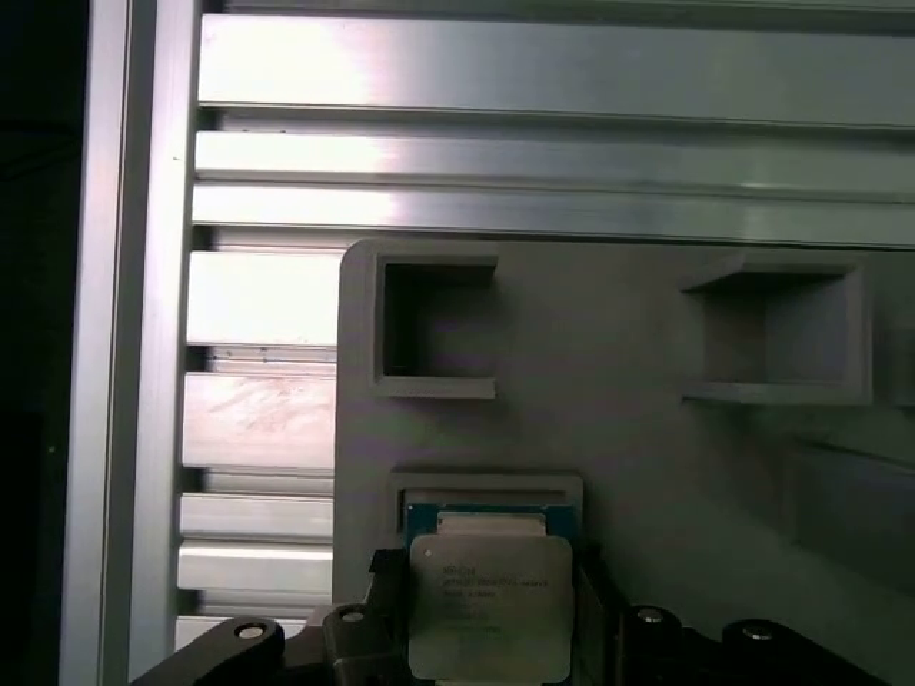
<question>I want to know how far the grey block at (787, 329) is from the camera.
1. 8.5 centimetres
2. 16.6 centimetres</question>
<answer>2</answer>
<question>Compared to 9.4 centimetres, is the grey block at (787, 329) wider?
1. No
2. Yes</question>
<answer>1</answer>
